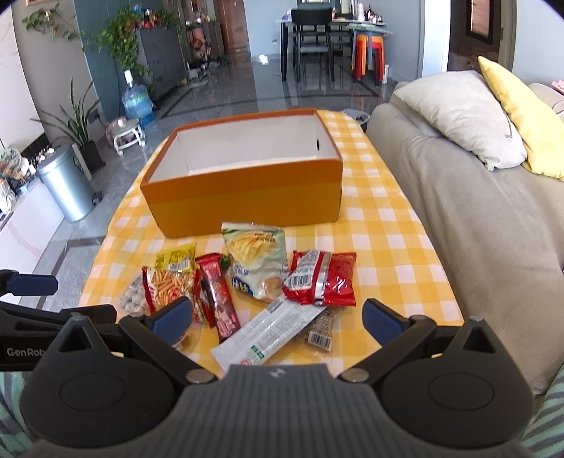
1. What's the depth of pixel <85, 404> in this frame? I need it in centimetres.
Around 3.7 centimetres.
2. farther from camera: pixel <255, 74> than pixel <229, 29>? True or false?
False.
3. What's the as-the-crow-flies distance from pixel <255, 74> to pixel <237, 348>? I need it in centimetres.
Around 356.3 centimetres.
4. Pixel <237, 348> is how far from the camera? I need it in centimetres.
Around 26.9 centimetres.
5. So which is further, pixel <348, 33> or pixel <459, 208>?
Pixel <348, 33>.
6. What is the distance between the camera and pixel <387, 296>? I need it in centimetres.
Around 31.5 centimetres.
